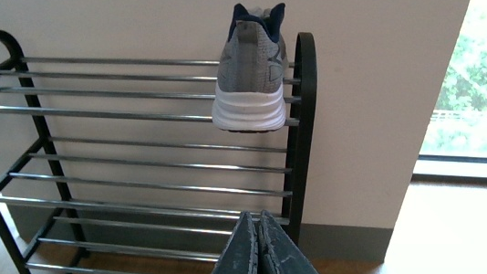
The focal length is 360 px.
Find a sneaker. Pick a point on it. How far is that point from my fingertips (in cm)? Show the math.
Where the fingertips would meet: at (254, 222), depth ≈ 10.0 cm
Sneaker: at (249, 104), depth ≈ 37.4 cm
Ahead = object depth - fingertip depth = 37.4 - 10.0 = 27.4 cm
Right of the fingertips ≈ 1.6 cm
Down from the fingertips ≈ -5.9 cm
Straight-line distance = √(ahead² + right² + down²) = √(27.4² + 1.6² + (-5.9)²) = 28.1 cm
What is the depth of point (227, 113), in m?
0.385
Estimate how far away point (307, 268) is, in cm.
7.6
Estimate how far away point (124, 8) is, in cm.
57.2
